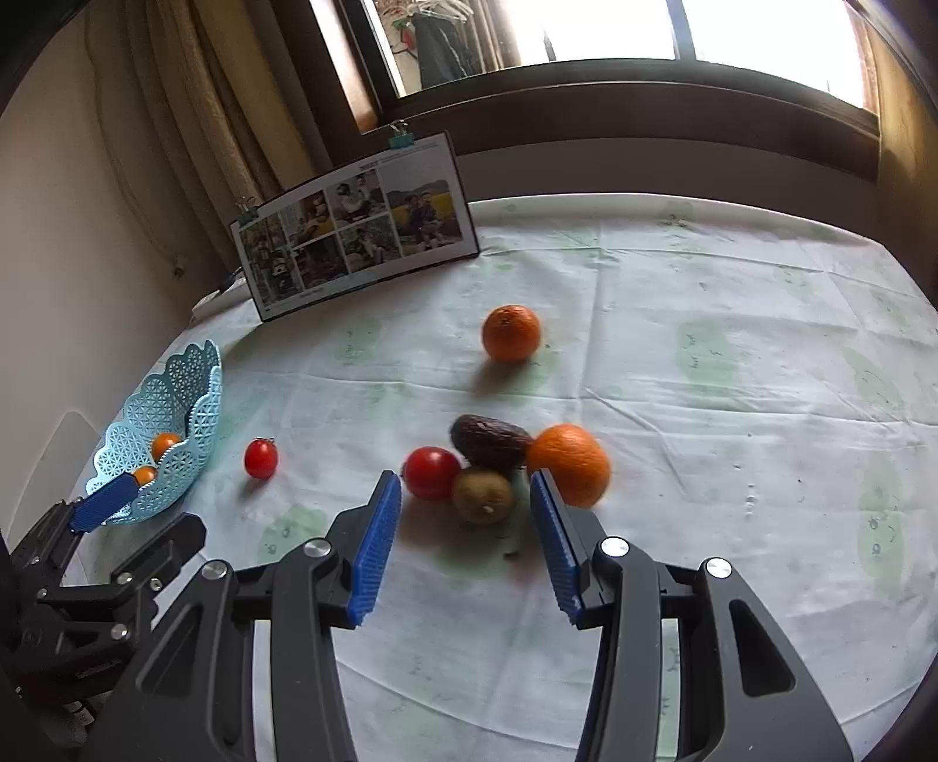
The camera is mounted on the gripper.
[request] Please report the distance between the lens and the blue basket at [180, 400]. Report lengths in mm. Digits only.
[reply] 309
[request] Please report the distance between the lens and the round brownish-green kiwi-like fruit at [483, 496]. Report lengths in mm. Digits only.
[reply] 151
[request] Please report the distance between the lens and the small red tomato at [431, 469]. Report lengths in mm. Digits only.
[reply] 168
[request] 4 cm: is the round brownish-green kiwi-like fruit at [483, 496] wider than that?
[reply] No
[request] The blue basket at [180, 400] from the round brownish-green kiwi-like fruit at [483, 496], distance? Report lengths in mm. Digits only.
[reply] 363
